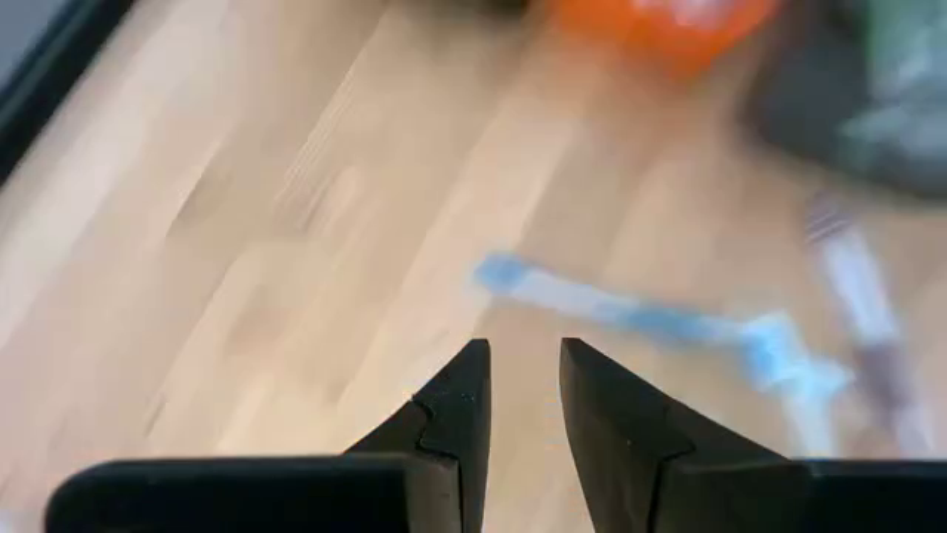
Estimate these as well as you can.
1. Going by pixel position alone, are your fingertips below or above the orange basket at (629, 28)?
below
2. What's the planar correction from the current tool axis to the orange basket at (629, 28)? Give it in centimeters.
7.0 cm to the right, then 9.0 cm up
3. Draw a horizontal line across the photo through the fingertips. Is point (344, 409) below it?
yes
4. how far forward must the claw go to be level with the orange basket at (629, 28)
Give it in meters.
0.184 m
